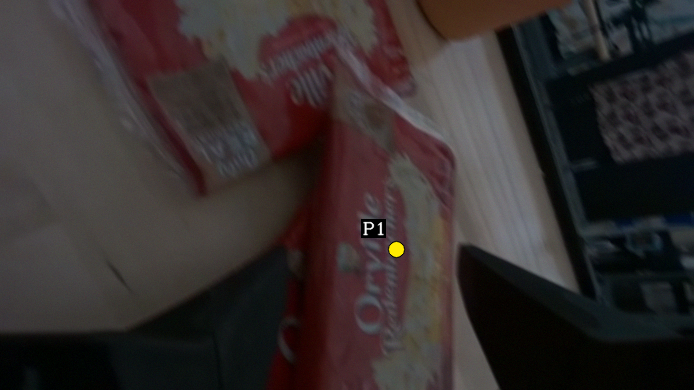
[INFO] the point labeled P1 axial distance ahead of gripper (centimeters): 3.7
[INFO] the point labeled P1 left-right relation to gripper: right
